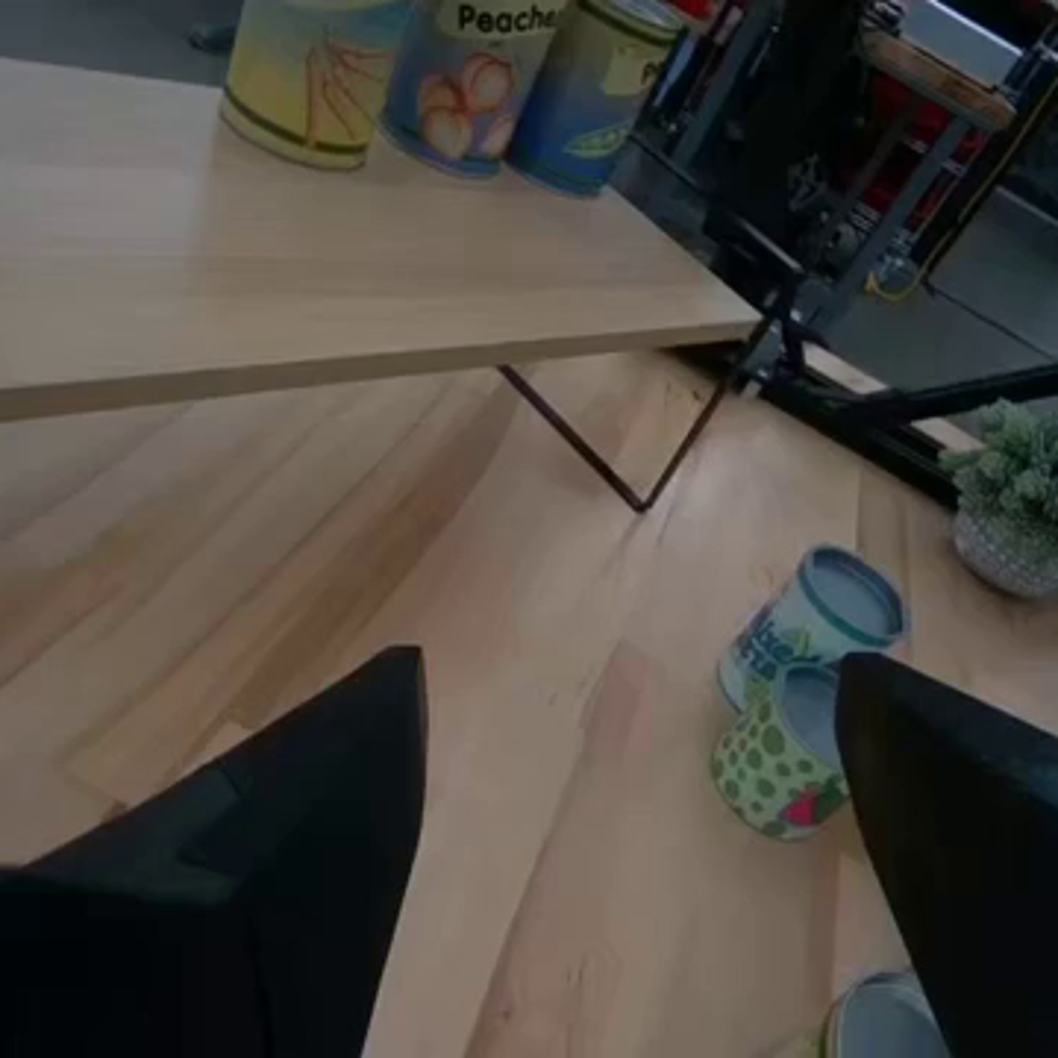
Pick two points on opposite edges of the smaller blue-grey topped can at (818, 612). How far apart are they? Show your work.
Actual size: about 9.6 cm
Edge pixels: (720, 659), (885, 581)
Size in the image = sqrt((885 - 720)^2 + (659 - 581)^2) = 183 px
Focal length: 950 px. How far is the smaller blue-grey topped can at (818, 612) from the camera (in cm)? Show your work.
Depth = focal length * actual size / size in the image = 950 * 9.6 / 183 = 49.8 cm
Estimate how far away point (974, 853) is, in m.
0.079
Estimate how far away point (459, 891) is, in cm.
36.3
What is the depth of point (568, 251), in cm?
46.9
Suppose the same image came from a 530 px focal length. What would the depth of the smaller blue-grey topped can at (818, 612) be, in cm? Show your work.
Depth = focal length * actual size / size in the image = 530 * 9.6 / 183 = 27.8 cm
